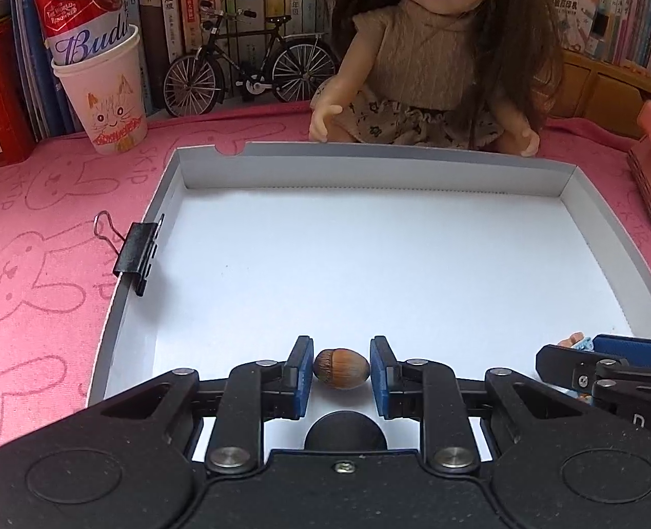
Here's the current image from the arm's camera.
the point at (x=395, y=431) depth from viewpoint (cm): 15.7
the point at (x=419, y=277) z-depth (cm): 21.4
the point at (x=557, y=154)/the point at (x=357, y=219) farther from lens: point at (x=557, y=154)
lens-to-point at (x=300, y=76) distance (cm): 32.8
the point at (x=612, y=46) observed depth (cm): 31.3
distance camera to the point at (x=457, y=120) (cm): 28.1
dist the point at (x=457, y=120) to the point at (x=557, y=154) (cm): 13.9
